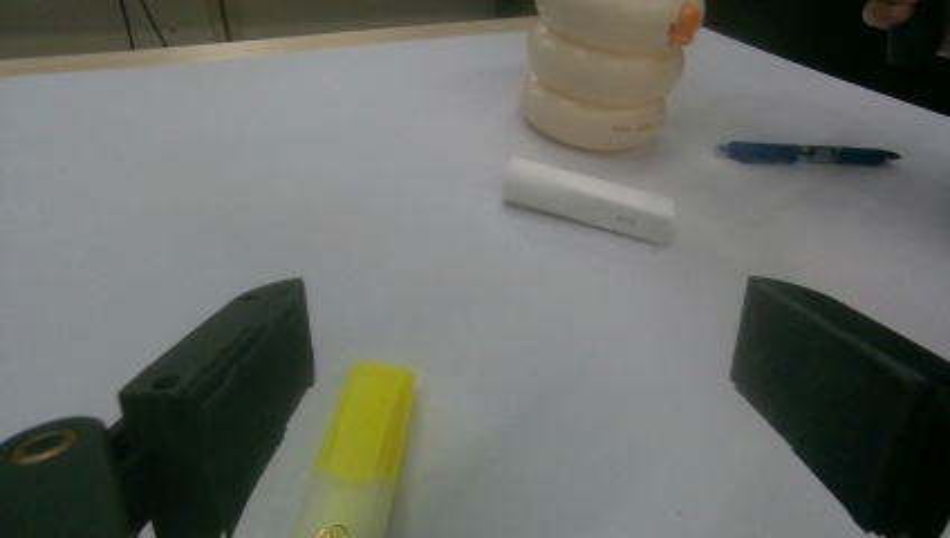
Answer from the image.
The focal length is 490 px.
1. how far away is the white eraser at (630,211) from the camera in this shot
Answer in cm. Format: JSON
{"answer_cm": 25.0}
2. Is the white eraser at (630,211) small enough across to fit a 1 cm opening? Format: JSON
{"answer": false}
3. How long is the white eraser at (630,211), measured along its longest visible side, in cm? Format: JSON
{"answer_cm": 8.6}
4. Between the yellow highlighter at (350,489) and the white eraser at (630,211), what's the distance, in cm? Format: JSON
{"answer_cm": 18.6}
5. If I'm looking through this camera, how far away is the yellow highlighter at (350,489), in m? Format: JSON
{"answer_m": 0.134}
